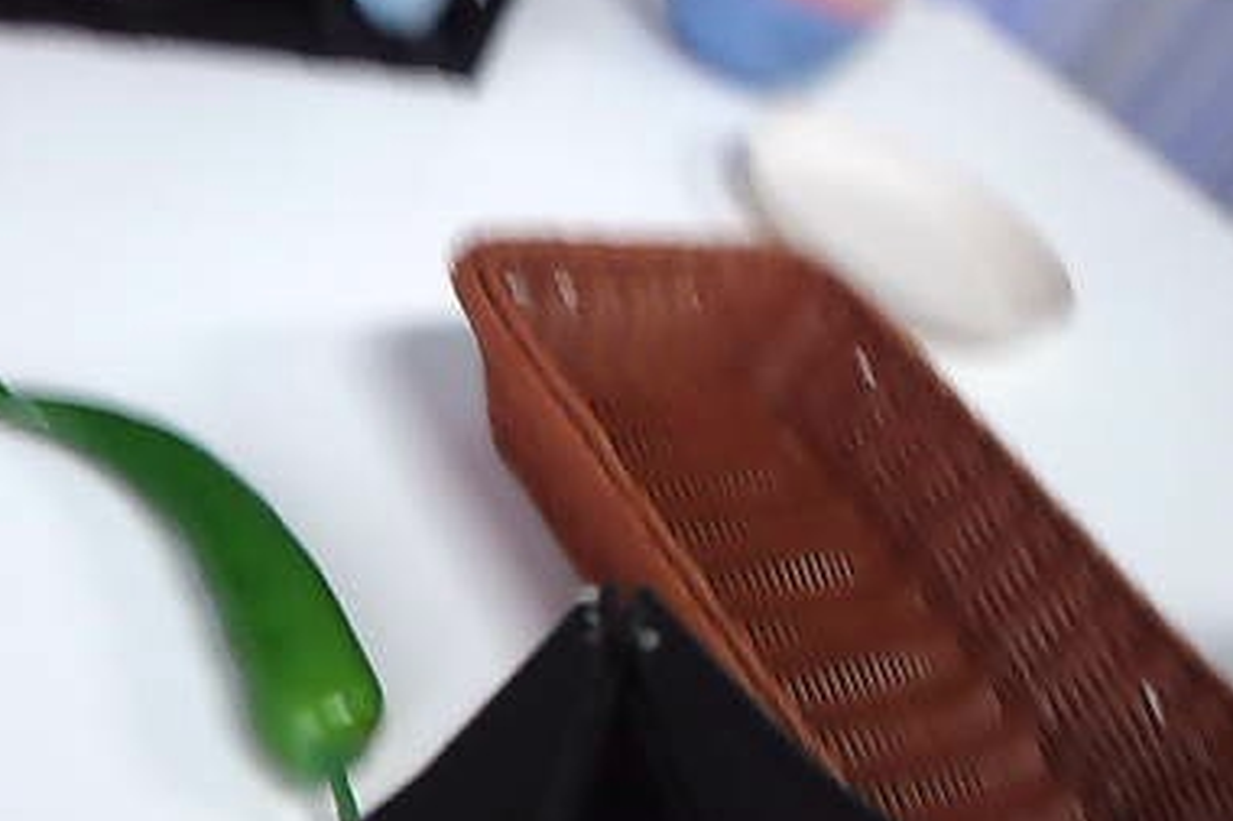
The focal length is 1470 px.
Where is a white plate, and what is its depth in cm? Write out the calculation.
Position in the image: (903, 222)
Edges: (755, 124), (1049, 327)
Apparent size = √((1049 − 755)² + (327 − 124)²) = 357 px
True size ≈ 19.2 cm
Depth = focal length × true size / apparent size = 1470 × 19.2 / 357 = 79.1 cm
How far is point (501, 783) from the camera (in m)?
0.094
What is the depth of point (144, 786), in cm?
36.5
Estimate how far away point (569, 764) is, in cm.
9.8
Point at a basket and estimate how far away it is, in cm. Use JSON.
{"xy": [887, 540], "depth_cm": 53.5}
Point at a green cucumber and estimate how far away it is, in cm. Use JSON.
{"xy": [222, 553], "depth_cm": 39.9}
